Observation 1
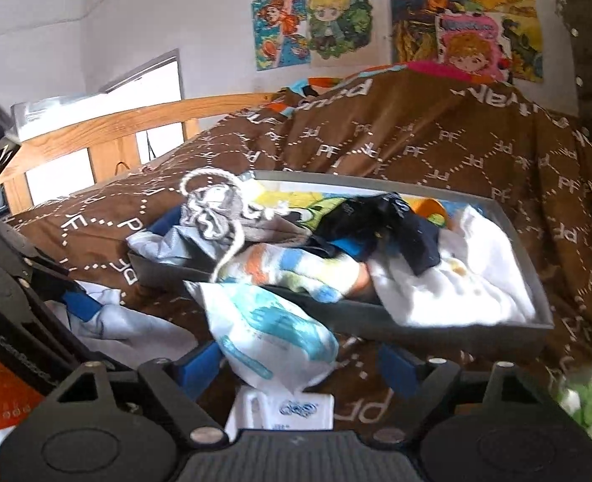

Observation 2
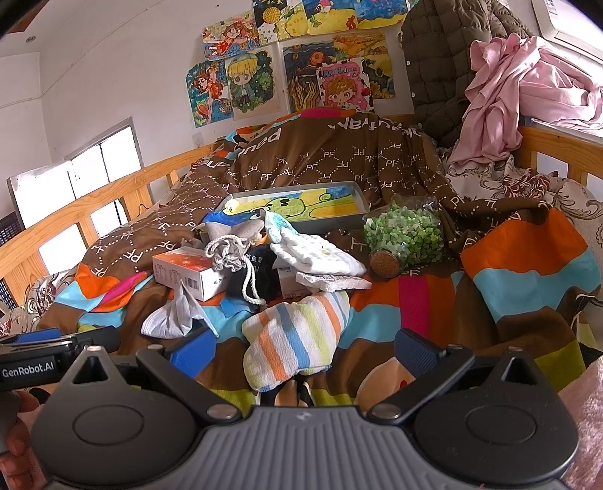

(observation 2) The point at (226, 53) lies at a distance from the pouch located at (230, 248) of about 136.3 cm.
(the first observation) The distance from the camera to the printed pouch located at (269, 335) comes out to 15.0 cm.
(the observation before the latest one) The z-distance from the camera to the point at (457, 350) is 16.3 cm.
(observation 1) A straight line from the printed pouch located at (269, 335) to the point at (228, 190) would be 11.9 cm long.
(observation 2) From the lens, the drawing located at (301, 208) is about 70.5 cm away.
